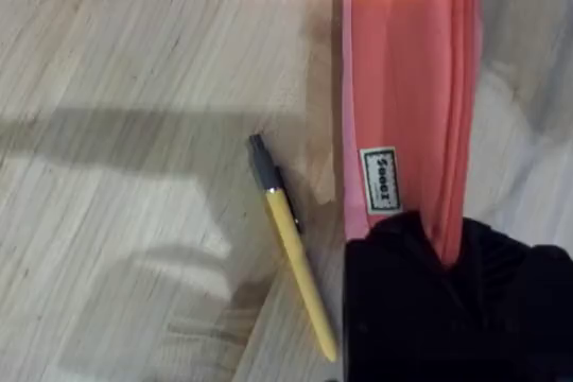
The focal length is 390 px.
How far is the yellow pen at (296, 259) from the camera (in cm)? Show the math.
Real size ≈ 14.7 cm
Edge pixels: (255, 135), (331, 361)
Size in pixels = √((331 - 255)² + (361 - 135)²) = 238 px
Depth = focal length × real size / size in pixels = 390 × 14.7 / 238 = 24.1 cm
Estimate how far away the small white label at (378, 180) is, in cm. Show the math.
Real size ≈ 1.6 cm
Edge pixels: (365, 182), (396, 179)
Size in pixels = √((396 - 365)² + (182 - 179)²) = 31 px
Depth = focal length × real size / size in pixels = 390 × 1.6 / 31 = 20.1 cm
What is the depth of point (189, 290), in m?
0.215
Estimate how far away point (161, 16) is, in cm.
20.6
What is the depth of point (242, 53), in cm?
22.2
